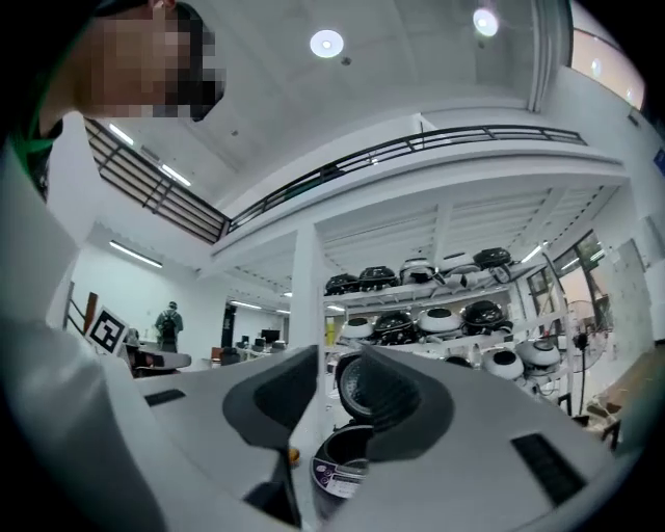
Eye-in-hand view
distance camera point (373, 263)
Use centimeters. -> Roughly 314.8 cm from the viewpoint.
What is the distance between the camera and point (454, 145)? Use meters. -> Close to 1.072 m.
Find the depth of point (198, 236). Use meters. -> Roughly 2.559 m.
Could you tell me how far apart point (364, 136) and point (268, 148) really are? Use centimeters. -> That's roughly 235.8 cm.
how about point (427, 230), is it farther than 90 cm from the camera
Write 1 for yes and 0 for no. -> 1
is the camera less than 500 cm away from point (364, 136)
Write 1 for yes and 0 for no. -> 1
